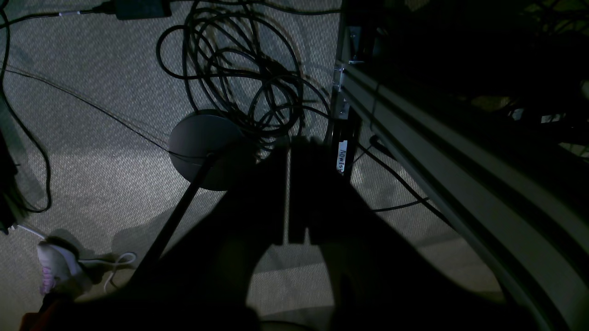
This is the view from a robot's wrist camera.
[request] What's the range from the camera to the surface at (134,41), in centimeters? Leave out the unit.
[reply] 26.6
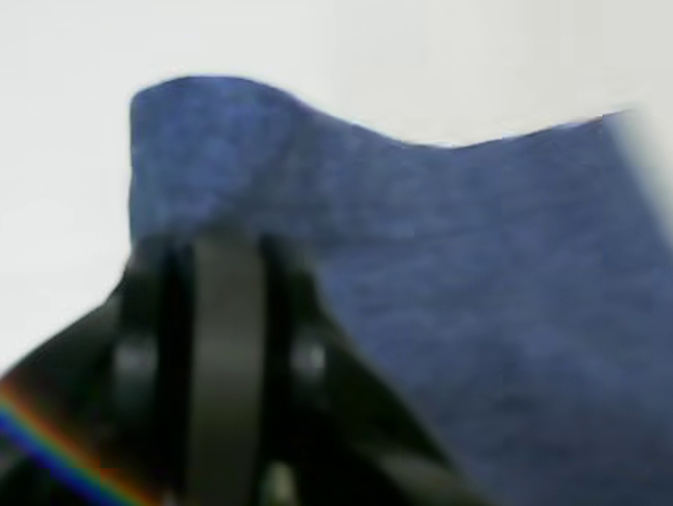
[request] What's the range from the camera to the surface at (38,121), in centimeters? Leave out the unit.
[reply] 26.5
